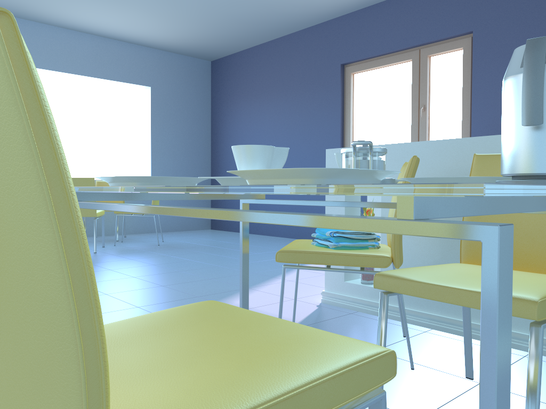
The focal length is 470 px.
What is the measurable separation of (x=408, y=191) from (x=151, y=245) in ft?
15.8

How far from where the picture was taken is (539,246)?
1249mm

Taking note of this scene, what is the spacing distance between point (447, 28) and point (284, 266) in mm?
3550

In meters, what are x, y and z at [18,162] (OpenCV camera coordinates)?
(-0.18, -0.03, 0.33)

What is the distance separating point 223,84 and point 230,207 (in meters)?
1.77

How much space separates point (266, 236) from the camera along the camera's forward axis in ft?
20.0

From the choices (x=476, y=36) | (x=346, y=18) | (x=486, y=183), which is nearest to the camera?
(x=486, y=183)

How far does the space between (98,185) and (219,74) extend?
7.84 feet

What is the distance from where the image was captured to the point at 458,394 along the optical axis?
1356 millimetres

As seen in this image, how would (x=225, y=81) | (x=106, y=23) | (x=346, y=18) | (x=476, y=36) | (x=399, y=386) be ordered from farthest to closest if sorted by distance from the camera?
1. (x=225, y=81)
2. (x=106, y=23)
3. (x=346, y=18)
4. (x=476, y=36)
5. (x=399, y=386)

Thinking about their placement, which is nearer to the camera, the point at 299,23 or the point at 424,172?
the point at 424,172

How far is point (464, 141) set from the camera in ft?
6.23

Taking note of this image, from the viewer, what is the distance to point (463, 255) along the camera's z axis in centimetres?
140

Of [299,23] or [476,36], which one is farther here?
[299,23]

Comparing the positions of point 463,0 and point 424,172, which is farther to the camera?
point 463,0

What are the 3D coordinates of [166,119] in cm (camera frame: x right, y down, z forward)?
(-147, -118, 654)

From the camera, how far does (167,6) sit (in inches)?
193

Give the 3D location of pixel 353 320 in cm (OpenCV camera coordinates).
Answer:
(36, 52, 213)

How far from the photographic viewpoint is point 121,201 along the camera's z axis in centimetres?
577

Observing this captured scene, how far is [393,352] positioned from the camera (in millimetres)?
610

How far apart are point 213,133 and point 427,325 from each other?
5.45m

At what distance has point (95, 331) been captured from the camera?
349 millimetres

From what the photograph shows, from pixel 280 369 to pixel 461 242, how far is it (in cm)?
104
